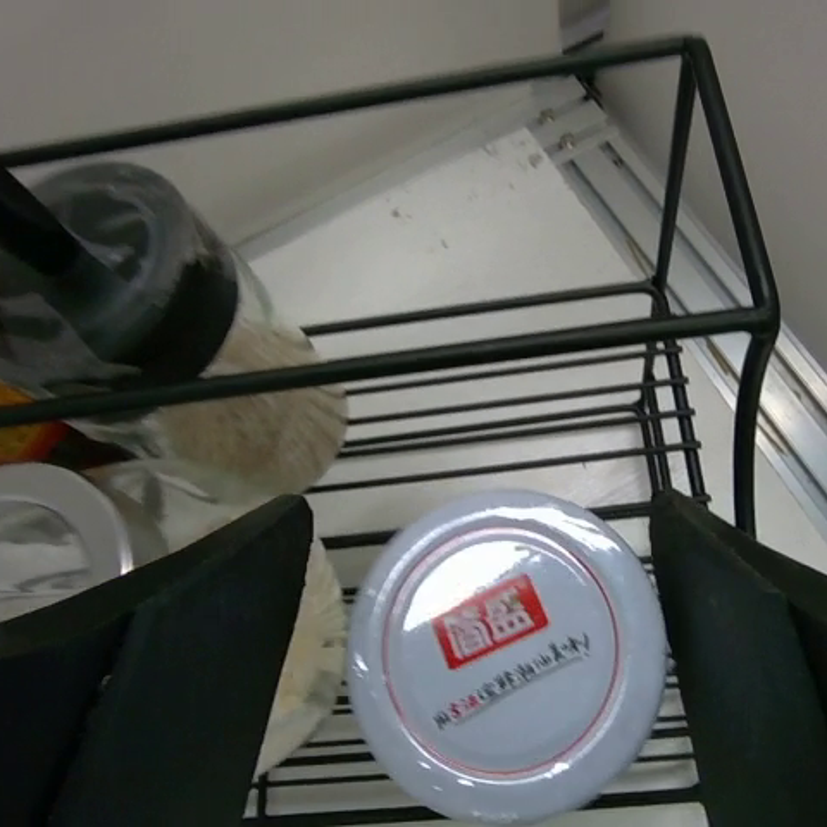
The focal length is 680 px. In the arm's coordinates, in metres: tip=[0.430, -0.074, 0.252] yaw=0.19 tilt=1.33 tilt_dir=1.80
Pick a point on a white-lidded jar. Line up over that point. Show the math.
White-lidded jar: pixel (509, 652)
Spot straight below the gripper: (560, 646)
Offset right in the picture ≈ 0.008 m, after correcting for the viewing angle (in raw pixels, the point is left of the landing spot)
Offset up in the picture ≈ -0.032 m
Picture right, in the arm's axes = (cos(yaw), sin(yaw)) = (cos(0.19), sin(0.19)) = (0.982, 0.189)
Picture up, in the arm's axes = (-sin(yaw), cos(yaw)) = (-0.189, 0.982)
Move = offset right × picture right + offset up × picture up = 0.008 × (0.982, 0.189) + (-0.032) × (-0.189, 0.982) = (0.014, -0.030) m
Goal = tip + move = (0.430, -0.074) + (0.014, -0.030) = (0.444, -0.104) m
Length of the move = √(0.014² + (-0.030)²) = 0.033 m
Lined up already (within 0.02 m)? 0.033 ≥ 0.02, so no
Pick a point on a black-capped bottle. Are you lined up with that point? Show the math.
Black-capped bottle: pixel (105, 278)
Spot straight below the gripper: (560, 646)
Offset right in the picture ≈ -0.079 m
Offset up in the picture ≈ 0.047 m
Picture right, in the arm's axes = (cos(yaw), sin(yaw)) = (cos(0.19), sin(0.19)) = (0.982, 0.189)
Picture up, in the arm's axes = (-sin(yaw), cos(yaw)) = (-0.189, 0.982)
Move = offset right × picture right + offset up × picture up = -0.079 × (0.982, 0.189) + 0.047 × (-0.189, 0.982) = (-0.086, 0.031) m
Goal = tip + move = (0.430, -0.074) + (-0.086, 0.031) = (0.344, -0.043) m
Length of the move = √((-0.086)² + 0.031²) = 0.091 m
Lined up (within 0.02 m)? 0.091 ≥ 0.02, so no
